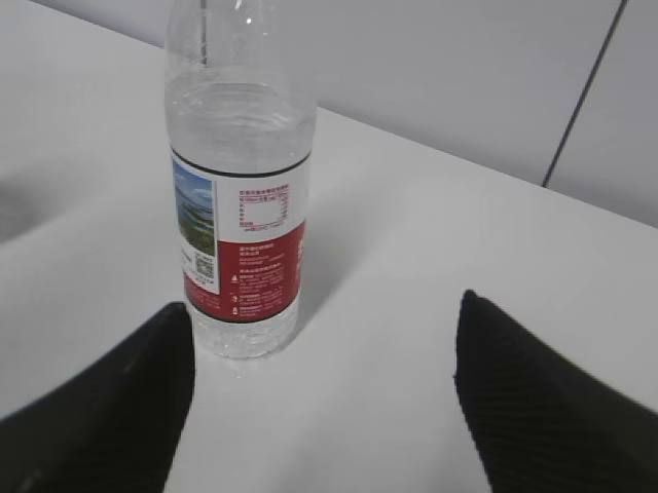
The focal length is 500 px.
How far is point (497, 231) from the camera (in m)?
0.407
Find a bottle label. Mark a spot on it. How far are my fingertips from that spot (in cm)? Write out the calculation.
Where the fingertips would meet: at (326, 333), depth ≈ 12.1 cm
Bottle label: at (241, 221), depth ≈ 21.9 cm
Forward = object depth - fingertip depth = 21.9 - 12.1 = 9.8 cm
Right of the fingertips ≈ -3.8 cm
Down from the fingertips ≈ -2.8 cm
Total distance = √(forward² + right² + down²) = √(9.8² + (-3.8)² + (-2.8)²) = 10.9 cm
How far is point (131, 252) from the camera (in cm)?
34.1
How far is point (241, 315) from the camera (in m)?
0.254
